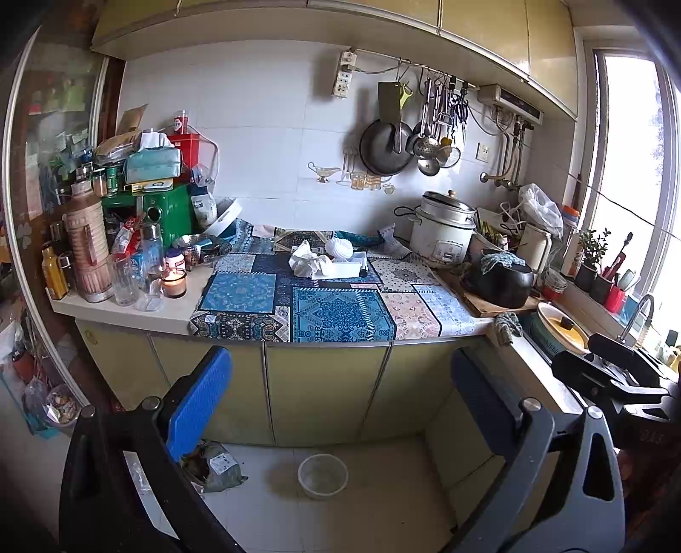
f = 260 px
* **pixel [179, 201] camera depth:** 71.0 centimetres
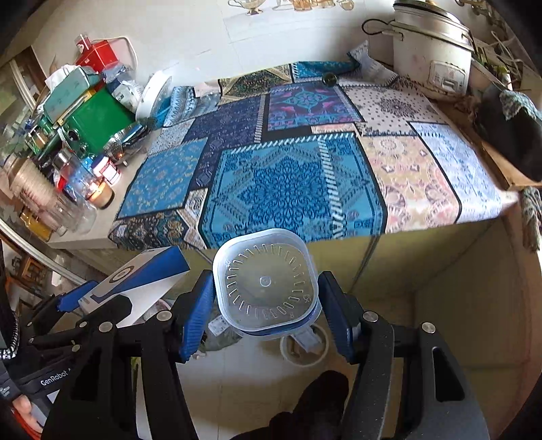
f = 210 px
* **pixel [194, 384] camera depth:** 78.7 centimetres
